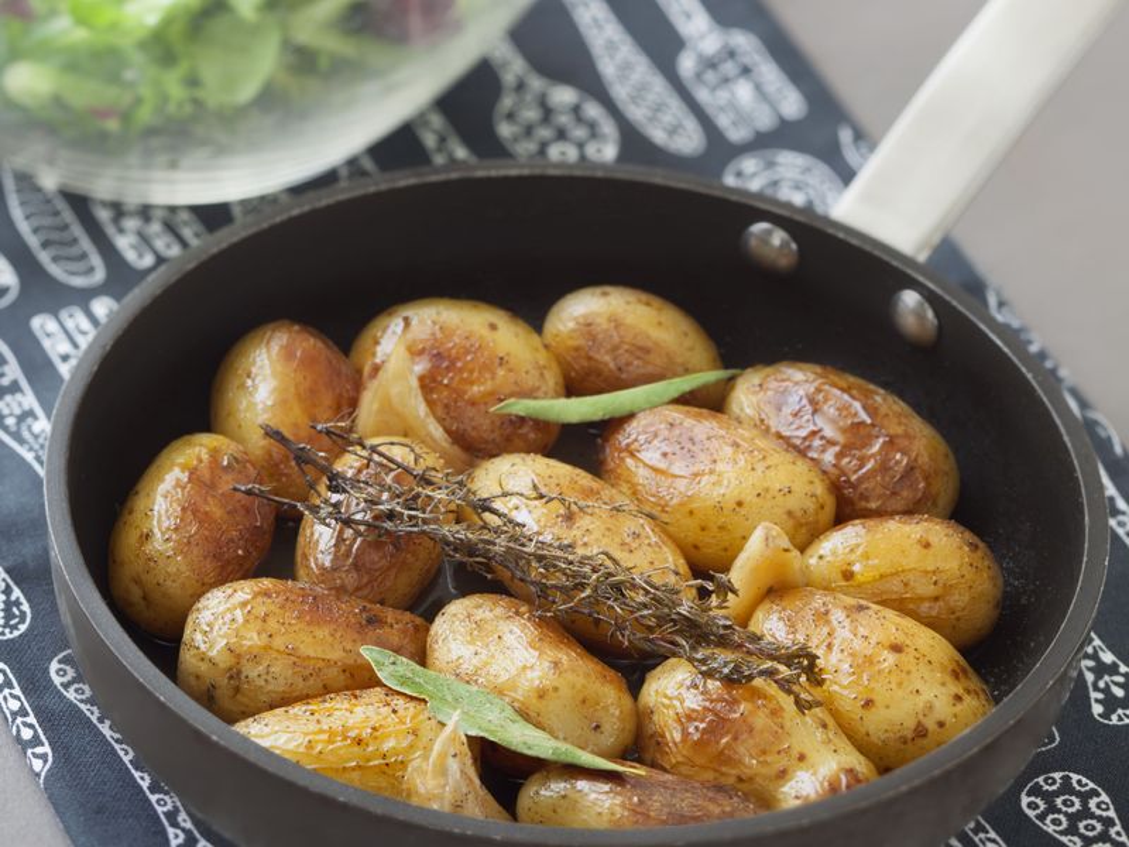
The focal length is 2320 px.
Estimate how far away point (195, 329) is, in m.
0.603
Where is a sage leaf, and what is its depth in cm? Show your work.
Location: (480, 712)
Edge pixels: (361, 652), (641, 771)
Size in pixels = √((641 - 361)² + (771 - 652)²) = 304 px
Actual size ≈ 6.5 cm
Depth = focal length × actual size / size in pixels = 2320 × 6.5 / 304 = 49.6 cm
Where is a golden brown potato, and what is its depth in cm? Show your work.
Location: (284, 644)
Edge pixels: (179, 658), (425, 627)
Size in pixels = √((425 - 179)² + (658 - 627)²) = 248 px
Actual size ≈ 5.6 cm
Depth = focal length × actual size / size in pixels = 2320 × 5.6 / 248 = 52.4 cm
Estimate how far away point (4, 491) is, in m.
0.630
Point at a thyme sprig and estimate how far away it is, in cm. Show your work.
Location: (542, 559)
Edge pixels: (267, 432), (817, 682)
Size in pixels = √((817 - 267)² + (682 - 432)²) = 604 px
Actual size ≈ 13.6 cm
Depth = focal length × actual size / size in pixels = 2320 × 13.6 / 604 = 52.2 cm
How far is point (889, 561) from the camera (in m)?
0.552
